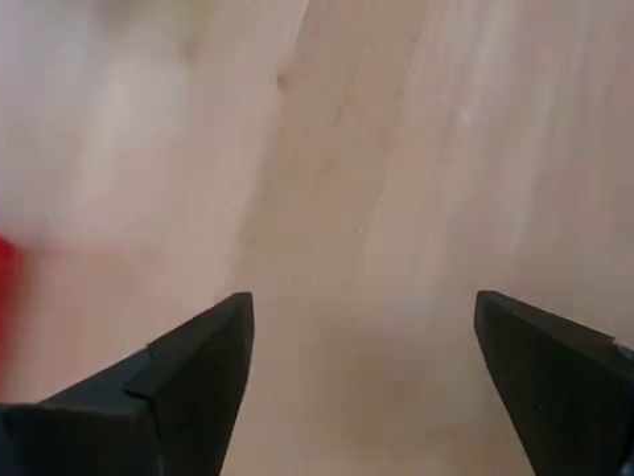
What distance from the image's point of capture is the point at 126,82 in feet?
0.650

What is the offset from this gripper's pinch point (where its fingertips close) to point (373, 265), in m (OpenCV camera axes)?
(0.006, -0.012, 0.028)

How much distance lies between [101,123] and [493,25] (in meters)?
0.169

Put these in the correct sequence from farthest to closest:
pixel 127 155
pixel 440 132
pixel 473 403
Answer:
pixel 127 155, pixel 440 132, pixel 473 403

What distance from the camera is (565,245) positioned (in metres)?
0.118

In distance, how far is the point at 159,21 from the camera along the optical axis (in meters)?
0.199

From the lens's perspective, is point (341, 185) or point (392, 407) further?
point (341, 185)

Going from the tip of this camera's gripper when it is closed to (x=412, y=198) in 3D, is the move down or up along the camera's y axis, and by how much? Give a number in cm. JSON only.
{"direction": "up", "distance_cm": 3.3}

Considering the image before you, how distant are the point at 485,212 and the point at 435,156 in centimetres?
2.4

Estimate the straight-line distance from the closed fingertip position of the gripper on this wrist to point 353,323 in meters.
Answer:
0.027

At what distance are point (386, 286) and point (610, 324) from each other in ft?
0.200

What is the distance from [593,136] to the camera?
0.121 meters

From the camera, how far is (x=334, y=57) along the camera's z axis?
159 mm

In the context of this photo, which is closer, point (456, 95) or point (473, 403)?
point (473, 403)

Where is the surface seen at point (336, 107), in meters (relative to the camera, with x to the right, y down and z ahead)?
(0.007, -0.047, 0.154)

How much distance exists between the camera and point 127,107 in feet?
0.637

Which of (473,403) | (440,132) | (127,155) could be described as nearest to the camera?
(473,403)

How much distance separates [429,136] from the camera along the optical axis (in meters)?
0.139

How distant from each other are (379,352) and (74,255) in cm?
13.9

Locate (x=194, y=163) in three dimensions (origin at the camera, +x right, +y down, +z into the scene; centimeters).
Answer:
(-4.9, -3.0, 17.3)

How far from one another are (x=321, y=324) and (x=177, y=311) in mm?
58

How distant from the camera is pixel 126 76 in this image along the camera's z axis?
0.199 metres

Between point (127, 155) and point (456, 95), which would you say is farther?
point (127, 155)

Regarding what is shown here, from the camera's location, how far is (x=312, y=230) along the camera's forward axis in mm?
148

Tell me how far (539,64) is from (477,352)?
9.0 cm

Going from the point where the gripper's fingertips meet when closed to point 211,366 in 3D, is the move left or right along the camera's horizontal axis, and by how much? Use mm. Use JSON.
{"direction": "left", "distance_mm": 31}

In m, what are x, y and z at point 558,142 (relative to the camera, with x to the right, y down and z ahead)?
(0.071, -0.028, 0.125)
